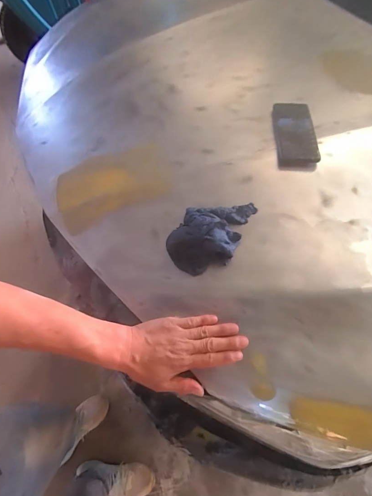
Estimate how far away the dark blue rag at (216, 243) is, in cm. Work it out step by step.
Endpoints: (169, 257), (256, 208)
Real size: about 17.0 cm
Size in pixels = sqrt((256 - 169)^2 + (257 - 208)^2) = 100 px
Focal length: about 290 px
Depth = focal length * real size / size in pixels = 290 * 17.0 / 100 = 49.3 cm
